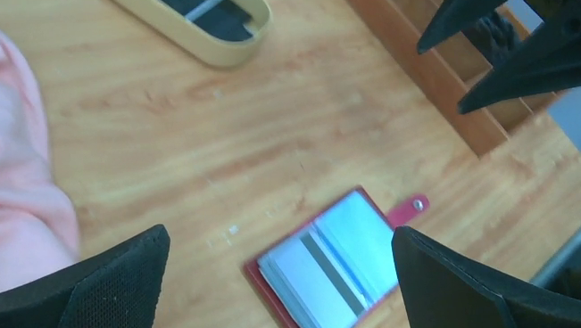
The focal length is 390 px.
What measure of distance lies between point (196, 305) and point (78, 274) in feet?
0.762

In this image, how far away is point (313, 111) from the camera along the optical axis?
1.488 feet

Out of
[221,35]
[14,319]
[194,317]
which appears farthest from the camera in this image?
[221,35]

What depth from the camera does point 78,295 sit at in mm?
83

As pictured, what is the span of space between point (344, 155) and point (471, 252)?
0.184 metres

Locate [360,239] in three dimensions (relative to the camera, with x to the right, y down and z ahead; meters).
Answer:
(0.068, 0.074, 0.376)

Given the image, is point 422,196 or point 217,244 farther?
point 422,196

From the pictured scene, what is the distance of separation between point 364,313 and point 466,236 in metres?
0.183

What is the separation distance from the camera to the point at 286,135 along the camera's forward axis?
0.423 m

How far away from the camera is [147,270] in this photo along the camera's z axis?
0.409ft

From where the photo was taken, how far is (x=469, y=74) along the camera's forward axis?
0.557m

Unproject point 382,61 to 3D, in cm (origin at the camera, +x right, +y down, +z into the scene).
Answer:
(12.8, -14.3, 54.7)

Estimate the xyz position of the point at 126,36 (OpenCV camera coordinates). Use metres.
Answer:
(-0.172, -0.134, 0.406)

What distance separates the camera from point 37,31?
37.0 cm

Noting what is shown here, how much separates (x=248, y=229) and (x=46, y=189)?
0.167 metres

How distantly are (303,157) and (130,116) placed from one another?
0.178 metres

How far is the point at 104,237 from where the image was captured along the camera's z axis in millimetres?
304

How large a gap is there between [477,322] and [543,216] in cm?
52.7

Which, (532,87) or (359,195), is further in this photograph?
(359,195)

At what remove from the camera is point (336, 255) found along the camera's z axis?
0.357 m

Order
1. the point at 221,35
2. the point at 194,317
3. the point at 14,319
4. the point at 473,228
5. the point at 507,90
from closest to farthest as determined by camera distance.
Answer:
the point at 14,319
the point at 507,90
the point at 194,317
the point at 221,35
the point at 473,228

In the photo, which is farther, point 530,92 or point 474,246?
point 474,246

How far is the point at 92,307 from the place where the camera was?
0.089 m
